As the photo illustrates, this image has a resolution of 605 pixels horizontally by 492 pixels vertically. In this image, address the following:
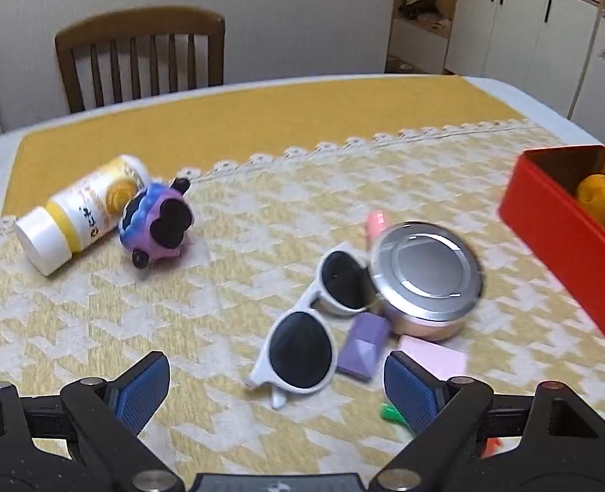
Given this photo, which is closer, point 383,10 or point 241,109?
point 241,109

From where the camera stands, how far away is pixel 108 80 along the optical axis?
989 millimetres

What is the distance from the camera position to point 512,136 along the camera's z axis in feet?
1.61

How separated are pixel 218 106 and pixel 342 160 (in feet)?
0.58

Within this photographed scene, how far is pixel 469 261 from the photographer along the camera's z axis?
25.2 centimetres

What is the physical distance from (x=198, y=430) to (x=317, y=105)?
15.93 inches

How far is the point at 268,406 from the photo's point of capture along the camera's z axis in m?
0.21

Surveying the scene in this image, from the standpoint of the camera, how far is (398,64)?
2.83 metres

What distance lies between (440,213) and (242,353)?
0.21 metres

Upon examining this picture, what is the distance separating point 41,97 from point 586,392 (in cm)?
125.8

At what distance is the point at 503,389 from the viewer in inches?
8.78

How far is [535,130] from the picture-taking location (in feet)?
1.71

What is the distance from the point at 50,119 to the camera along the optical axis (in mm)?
984

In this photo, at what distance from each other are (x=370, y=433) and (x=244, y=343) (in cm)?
8.9

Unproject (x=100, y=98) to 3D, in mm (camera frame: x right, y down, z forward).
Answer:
(-549, -411, 1003)

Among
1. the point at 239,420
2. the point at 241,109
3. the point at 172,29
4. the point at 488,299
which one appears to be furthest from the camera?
the point at 172,29

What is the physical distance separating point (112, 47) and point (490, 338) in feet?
3.57

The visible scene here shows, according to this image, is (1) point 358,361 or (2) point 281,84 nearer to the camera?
(1) point 358,361

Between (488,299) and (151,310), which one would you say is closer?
(151,310)

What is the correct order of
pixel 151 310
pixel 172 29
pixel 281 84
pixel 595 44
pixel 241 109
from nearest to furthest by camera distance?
pixel 151 310 < pixel 241 109 < pixel 281 84 < pixel 172 29 < pixel 595 44

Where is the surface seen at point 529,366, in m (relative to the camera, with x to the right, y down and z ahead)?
(0.150, 0.077, 0.236)

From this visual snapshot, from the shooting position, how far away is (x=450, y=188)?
14.96 inches

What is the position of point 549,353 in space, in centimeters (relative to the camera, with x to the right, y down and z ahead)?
(17.1, 7.2, 24.4)
